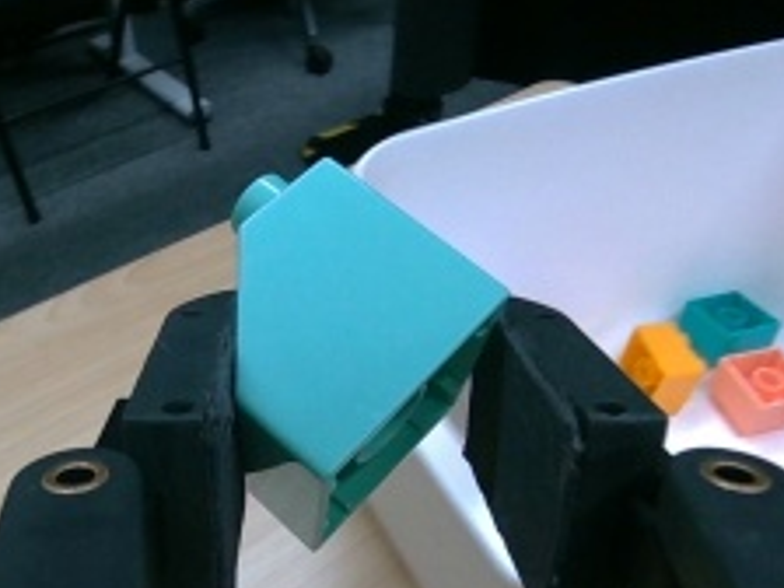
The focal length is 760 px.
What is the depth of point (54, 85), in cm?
194.8
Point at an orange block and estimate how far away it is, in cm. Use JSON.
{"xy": [663, 365], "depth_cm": 33.3}
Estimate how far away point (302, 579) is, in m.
0.301
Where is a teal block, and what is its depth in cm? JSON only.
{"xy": [729, 327], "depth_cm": 36.7}
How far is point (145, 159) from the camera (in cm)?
172.5
